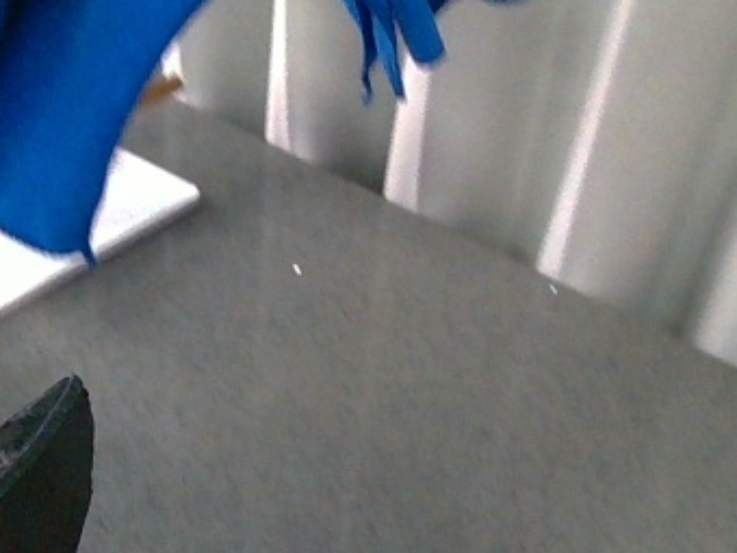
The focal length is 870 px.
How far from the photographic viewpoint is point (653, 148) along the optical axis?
632mm

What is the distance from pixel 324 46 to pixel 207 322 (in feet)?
0.952

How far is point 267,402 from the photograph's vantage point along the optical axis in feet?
1.878

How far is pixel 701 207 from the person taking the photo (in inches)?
25.86

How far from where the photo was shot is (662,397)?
24.27 inches

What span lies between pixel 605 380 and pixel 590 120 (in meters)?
0.191

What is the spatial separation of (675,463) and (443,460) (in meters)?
0.154

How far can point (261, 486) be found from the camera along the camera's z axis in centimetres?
51.7

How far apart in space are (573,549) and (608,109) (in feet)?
0.996

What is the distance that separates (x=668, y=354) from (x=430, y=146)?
257 mm

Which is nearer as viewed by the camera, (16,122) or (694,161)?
(16,122)

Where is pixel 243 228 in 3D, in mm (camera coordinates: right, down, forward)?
(-105, -41, 728)

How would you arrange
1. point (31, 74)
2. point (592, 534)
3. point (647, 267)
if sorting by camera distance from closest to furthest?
point (31, 74), point (592, 534), point (647, 267)

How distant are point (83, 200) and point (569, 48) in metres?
0.474

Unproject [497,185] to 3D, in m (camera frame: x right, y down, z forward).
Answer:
(0.114, -0.081, 0.763)

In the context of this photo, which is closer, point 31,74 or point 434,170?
point 31,74

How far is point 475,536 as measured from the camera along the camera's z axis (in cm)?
50.5

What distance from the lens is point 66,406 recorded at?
91 mm

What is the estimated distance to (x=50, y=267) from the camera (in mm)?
649

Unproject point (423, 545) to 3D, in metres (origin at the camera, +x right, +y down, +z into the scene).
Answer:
(0.031, 0.151, 0.497)

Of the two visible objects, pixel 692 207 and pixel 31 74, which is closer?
pixel 31 74

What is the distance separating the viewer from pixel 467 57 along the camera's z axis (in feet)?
2.243

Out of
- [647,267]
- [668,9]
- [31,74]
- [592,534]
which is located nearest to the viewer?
[31,74]
